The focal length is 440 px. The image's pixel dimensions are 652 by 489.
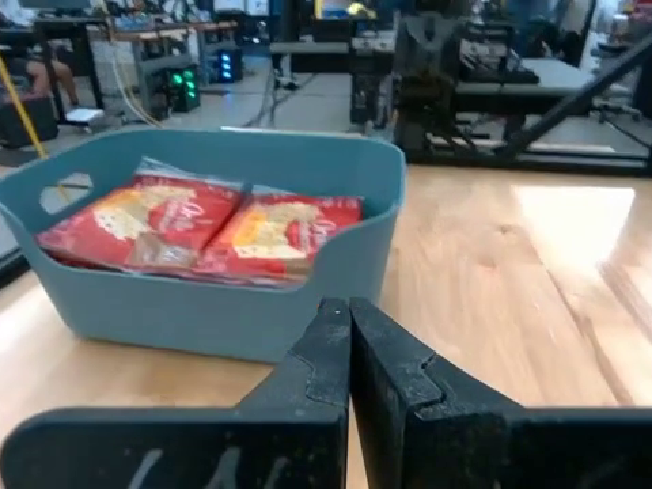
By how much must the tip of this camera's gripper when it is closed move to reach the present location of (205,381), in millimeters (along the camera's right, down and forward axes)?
(-86, 71, 179)

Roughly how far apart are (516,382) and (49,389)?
30.9 centimetres

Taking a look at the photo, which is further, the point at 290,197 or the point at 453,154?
the point at 453,154

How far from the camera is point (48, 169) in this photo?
32.5 centimetres

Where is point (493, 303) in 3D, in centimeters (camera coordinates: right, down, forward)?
(14.1, 5.0, 37.6)

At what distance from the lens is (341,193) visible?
1.298ft

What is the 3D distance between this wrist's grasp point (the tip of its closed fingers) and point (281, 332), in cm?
16.8

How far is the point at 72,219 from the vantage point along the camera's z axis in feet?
0.953

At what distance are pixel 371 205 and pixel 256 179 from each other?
110 millimetres

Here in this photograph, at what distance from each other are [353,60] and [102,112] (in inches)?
183.43

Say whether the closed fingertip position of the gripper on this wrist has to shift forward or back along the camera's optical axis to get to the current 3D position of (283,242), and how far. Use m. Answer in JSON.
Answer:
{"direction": "forward", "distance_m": 0.192}

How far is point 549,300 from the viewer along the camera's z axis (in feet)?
1.245

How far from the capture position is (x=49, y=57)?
394.7cm

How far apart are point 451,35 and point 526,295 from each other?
0.283m

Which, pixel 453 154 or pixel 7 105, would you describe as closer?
pixel 453 154

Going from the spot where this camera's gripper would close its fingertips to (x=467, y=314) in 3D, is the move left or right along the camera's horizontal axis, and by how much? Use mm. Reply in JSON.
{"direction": "right", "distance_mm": 109}

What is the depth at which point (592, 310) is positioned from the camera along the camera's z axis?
14.52 inches

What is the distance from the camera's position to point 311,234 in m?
0.320

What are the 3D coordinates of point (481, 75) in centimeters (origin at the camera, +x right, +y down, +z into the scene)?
(18.0, -19.7, 51.8)

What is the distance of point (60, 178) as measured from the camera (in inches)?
13.22

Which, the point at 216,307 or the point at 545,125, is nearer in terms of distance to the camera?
the point at 216,307

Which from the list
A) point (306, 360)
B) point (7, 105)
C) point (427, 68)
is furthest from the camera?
point (7, 105)

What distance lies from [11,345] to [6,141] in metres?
4.433

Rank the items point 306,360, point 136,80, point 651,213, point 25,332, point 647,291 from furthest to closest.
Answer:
point 136,80 > point 651,213 > point 647,291 > point 25,332 > point 306,360

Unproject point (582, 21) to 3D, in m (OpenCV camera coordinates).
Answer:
(2.731, -2.389, 4.786)

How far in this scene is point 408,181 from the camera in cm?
63.5

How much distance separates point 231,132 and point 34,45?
4652 mm
